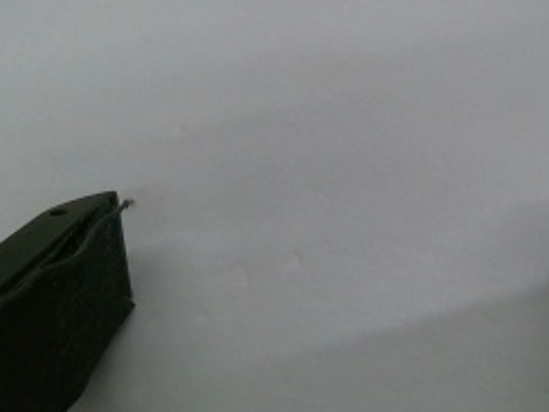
Prompt: In this picture, how far from the camera is pixel 361,370? Report lengths in cm.
Response: 9.0

Prompt: Tell me how far into the scene pixel 304,392 sits, measured from the camera. Report lengths in cm.
Response: 9.0

Prompt: Camera-to-pixel 124,381 range? Report lengths in cm.
Response: 8.6

Prompt: What is the depth value of pixel 316,410? Report lengths in cm.
Response: 8.8

